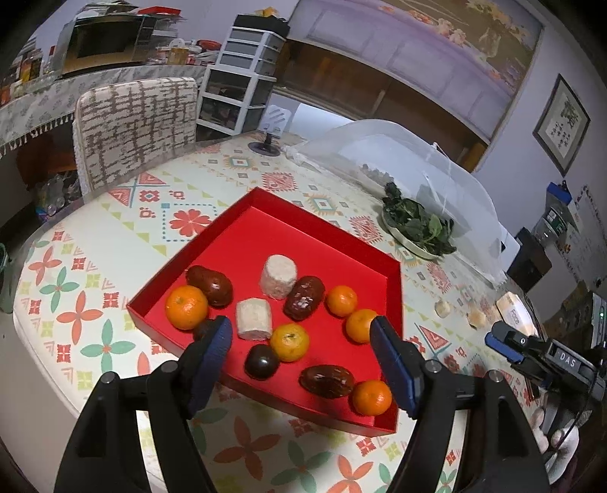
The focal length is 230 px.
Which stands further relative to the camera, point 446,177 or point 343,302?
point 446,177

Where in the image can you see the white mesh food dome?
[410, 159]

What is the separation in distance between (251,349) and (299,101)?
1626 mm

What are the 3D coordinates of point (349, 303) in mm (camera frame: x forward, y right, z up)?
(235, 50, -49)

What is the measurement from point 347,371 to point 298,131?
39.01 inches

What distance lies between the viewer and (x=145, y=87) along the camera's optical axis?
35.0 cm

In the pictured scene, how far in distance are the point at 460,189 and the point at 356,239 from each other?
0.480 metres

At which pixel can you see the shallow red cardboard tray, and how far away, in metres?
[266, 212], 0.328 metres

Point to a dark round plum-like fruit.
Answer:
(262, 361)

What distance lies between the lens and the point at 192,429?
12.2 cm

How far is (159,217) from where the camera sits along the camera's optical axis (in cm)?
25.0

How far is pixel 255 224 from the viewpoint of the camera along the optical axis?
0.305 m

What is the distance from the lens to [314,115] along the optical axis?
88.2 cm

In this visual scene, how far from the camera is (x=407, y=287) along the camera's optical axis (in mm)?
344

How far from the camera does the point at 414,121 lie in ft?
4.072

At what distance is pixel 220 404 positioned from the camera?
14.6cm

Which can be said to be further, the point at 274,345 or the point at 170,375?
the point at 274,345

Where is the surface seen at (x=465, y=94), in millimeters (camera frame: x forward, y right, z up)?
(903, 1019, 1008)

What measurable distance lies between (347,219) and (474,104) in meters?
1.427

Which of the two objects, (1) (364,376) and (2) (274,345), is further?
(1) (364,376)

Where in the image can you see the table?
(114, 235)
